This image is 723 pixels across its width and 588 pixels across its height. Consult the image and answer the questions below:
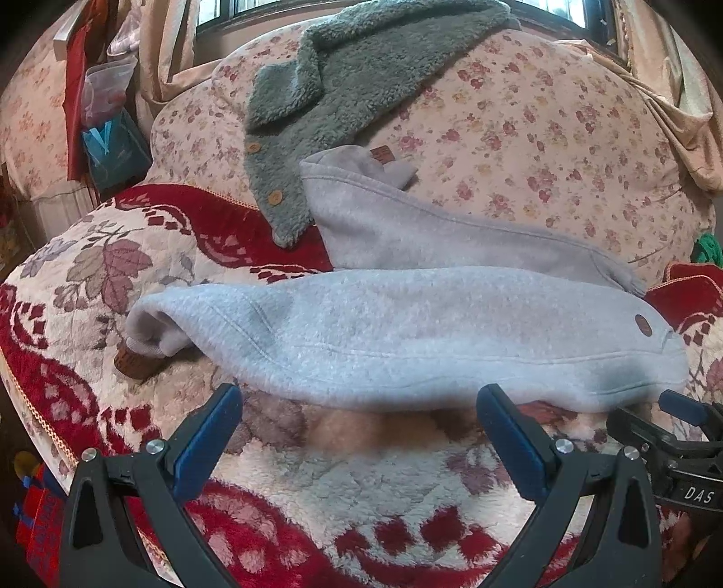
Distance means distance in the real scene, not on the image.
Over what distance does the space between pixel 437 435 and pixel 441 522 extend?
70 millimetres

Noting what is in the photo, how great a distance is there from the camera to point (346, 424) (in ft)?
0.657

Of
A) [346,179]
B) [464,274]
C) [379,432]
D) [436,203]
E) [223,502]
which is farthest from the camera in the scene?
[436,203]

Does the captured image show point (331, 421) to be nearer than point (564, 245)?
Yes

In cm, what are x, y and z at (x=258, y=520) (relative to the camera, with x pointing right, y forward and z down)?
(-6.7, 13.5, 14.5)

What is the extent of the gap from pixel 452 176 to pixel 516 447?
1.443ft

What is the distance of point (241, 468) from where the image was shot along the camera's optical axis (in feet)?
0.534

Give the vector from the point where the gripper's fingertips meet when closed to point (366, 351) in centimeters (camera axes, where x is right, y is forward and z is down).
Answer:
(0.6, 11.8, 0.8)

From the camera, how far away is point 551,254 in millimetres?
381

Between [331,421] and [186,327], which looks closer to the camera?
[186,327]

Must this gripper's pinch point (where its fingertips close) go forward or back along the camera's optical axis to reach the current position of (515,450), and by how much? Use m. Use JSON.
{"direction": "back", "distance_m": 0.057}

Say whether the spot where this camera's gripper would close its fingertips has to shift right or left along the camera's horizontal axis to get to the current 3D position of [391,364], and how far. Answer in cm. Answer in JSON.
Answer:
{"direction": "right", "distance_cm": 2.8}

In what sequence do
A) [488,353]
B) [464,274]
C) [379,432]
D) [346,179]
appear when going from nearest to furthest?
[379,432], [488,353], [464,274], [346,179]

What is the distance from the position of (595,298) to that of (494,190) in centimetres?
25.1

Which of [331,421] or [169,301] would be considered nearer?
[169,301]

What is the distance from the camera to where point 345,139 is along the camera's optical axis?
1.309 feet

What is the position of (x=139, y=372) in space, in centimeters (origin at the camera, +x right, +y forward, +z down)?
(-22.5, 21.3, 7.0)

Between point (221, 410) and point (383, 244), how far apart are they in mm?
286

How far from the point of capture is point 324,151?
15.21 inches

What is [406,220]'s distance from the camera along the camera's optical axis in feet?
1.263

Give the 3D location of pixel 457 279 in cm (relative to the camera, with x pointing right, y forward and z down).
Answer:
(10.3, 27.8, -2.6)

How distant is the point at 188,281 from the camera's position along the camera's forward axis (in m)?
0.378

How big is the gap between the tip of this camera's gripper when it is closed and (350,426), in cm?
9.0

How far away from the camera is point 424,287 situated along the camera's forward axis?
0.919ft

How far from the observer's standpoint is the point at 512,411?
0.278 feet

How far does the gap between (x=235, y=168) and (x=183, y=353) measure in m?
0.387

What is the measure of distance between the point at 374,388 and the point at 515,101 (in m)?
0.534
